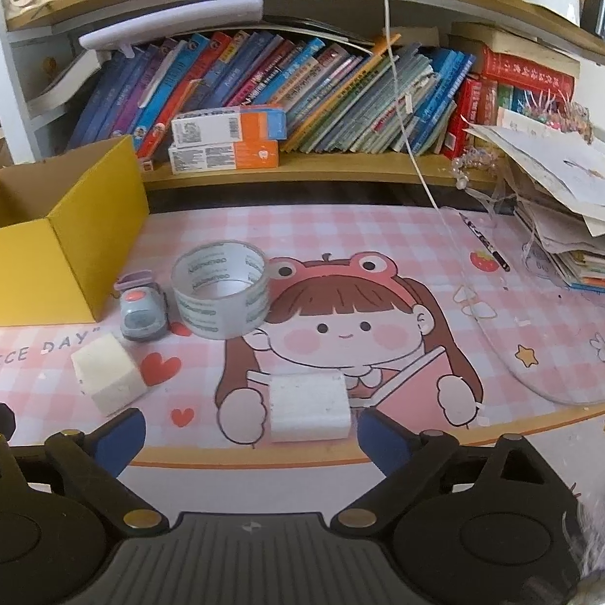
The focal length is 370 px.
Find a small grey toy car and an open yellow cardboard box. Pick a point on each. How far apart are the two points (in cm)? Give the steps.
Small grey toy car: at (142, 313), depth ~ 28.6 cm
Open yellow cardboard box: at (17, 274), depth ~ 28.4 cm
Difference across the image ~ 13.2 cm
Depth difference = 28.6 - 28.4 = 0.2 cm
Straight-line distance = sqrt(difference across the image**2 + depth difference**2) = sqrt(13.2**2 + 0.2**2) = 13.2 cm
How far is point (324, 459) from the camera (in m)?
0.222
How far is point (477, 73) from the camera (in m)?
0.372
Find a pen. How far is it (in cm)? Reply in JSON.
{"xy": [486, 242], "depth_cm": 36.8}
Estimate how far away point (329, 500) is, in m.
0.202
